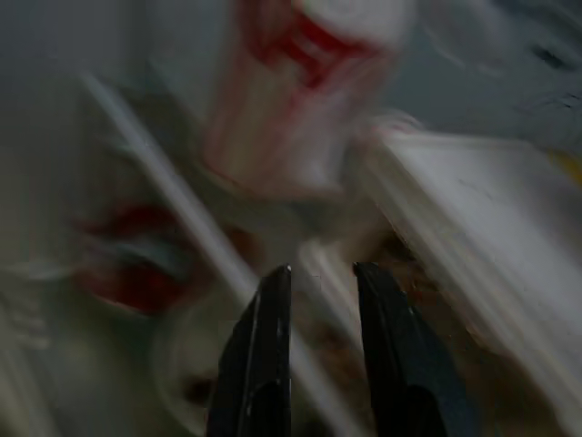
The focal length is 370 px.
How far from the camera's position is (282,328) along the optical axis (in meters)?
0.079

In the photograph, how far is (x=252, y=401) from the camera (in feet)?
0.219

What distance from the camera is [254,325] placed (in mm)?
80

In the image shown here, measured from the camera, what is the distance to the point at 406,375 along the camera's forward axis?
0.223ft

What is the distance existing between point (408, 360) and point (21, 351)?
42.1 cm

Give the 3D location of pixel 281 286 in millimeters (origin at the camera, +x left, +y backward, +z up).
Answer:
(2, -91, -18)

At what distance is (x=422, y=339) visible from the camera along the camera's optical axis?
0.076 m

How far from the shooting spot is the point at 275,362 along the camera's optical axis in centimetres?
7.1

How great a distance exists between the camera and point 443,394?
6.5 cm

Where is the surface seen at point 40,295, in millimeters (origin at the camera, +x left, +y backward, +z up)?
(250, -363, -81)

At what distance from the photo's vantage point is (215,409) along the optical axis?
0.068 m

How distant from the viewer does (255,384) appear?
0.223ft

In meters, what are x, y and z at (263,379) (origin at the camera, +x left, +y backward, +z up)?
(0.005, -0.069, -0.031)

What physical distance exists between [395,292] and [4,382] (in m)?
0.410
